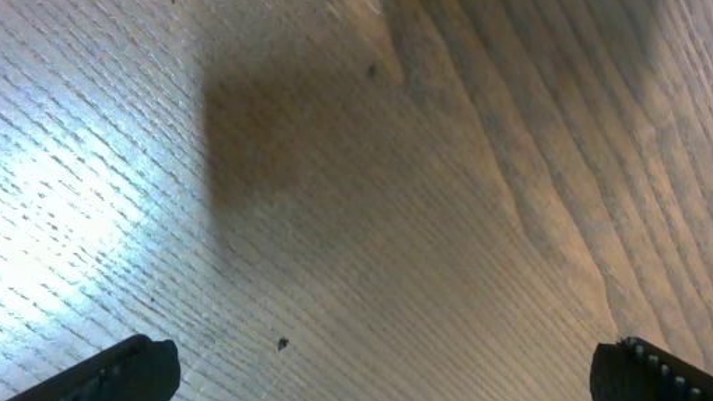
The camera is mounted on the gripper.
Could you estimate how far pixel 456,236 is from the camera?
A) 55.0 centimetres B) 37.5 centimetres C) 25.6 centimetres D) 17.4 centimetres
D) 17.4 centimetres
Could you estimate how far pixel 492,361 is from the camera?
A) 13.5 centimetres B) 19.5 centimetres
B) 19.5 centimetres
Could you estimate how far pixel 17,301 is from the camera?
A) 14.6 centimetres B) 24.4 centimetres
A) 14.6 centimetres
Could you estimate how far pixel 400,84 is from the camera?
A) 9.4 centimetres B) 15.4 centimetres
B) 15.4 centimetres
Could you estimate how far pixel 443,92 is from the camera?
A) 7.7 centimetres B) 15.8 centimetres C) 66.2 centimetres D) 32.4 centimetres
B) 15.8 centimetres
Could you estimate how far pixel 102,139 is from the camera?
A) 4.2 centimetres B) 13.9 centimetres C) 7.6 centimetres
B) 13.9 centimetres
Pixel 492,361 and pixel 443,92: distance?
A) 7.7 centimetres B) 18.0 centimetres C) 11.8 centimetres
C) 11.8 centimetres
